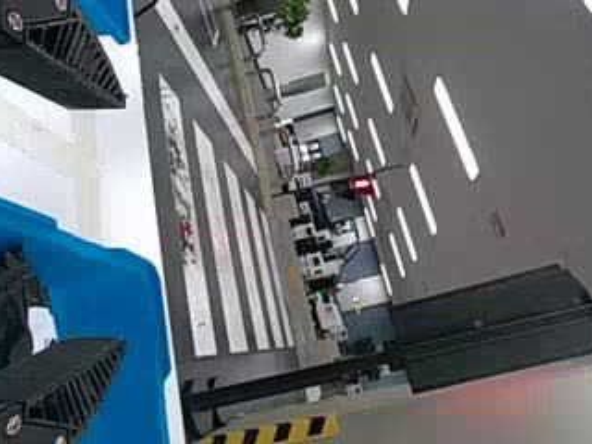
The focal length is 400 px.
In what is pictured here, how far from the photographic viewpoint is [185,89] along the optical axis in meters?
3.93

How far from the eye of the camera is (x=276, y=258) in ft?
22.29

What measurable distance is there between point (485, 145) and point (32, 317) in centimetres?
438.4

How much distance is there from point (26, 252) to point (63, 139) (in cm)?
20.7

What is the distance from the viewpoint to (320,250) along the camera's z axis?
336.92 inches

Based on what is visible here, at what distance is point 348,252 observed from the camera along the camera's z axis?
8.75m

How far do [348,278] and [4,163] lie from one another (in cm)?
881.4

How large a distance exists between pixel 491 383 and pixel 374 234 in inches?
257.79

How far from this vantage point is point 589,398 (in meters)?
2.02

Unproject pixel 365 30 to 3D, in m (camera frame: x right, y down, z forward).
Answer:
(1.183, -3.296, 6.939)

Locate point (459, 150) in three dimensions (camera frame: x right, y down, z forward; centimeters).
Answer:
(184.6, -80.9, 464.8)

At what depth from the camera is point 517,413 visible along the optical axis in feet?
6.73

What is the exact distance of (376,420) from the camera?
7.005 ft

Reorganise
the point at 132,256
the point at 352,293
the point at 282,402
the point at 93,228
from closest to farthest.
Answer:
the point at 132,256
the point at 93,228
the point at 282,402
the point at 352,293

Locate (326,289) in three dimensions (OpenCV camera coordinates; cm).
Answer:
(66.3, 149.9, 899.7)

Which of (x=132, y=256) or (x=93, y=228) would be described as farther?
(x=93, y=228)

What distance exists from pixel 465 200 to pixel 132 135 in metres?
4.87

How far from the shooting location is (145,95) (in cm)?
280.0

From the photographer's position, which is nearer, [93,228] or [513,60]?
[93,228]

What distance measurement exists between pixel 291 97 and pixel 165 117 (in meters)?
5.00

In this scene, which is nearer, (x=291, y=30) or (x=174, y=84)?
(x=174, y=84)

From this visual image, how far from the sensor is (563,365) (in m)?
2.23

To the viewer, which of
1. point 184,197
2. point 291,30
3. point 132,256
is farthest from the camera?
point 291,30
